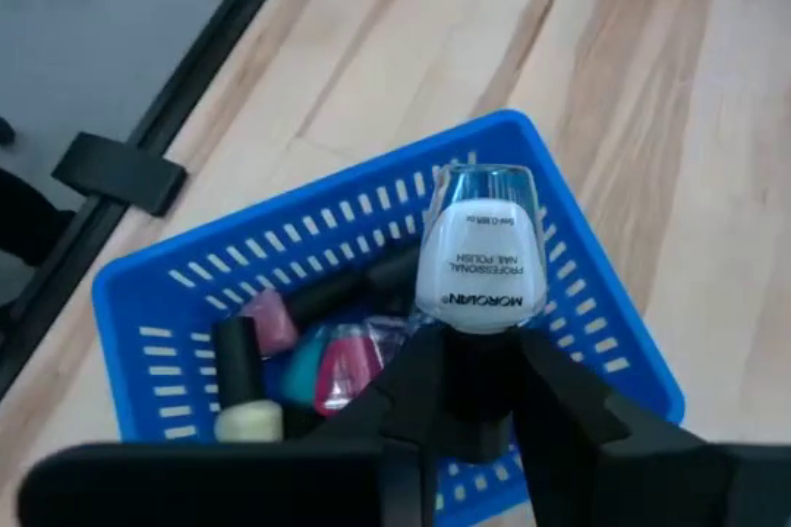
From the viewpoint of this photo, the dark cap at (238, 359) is 17 cm away.
